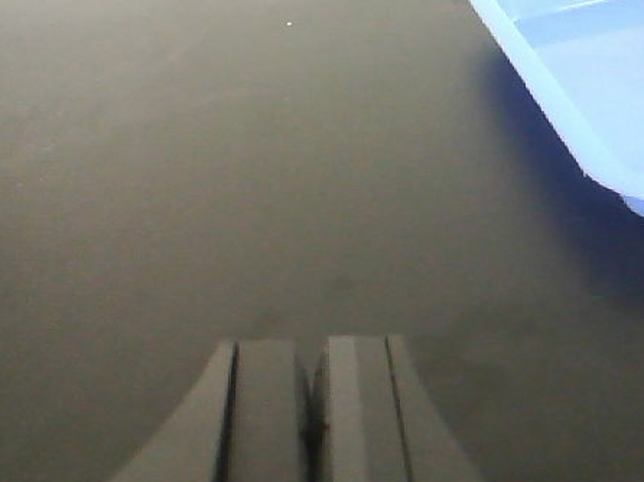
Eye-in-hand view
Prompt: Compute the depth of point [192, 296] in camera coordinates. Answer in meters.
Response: 0.319 meters

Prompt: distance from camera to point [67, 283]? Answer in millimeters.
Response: 342 millimeters

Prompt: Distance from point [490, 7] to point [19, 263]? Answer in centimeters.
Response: 29.9 centimeters

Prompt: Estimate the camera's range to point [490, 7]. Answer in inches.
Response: 16.5 inches

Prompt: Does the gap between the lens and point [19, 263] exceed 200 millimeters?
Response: yes

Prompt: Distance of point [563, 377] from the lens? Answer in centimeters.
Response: 25.3 centimeters

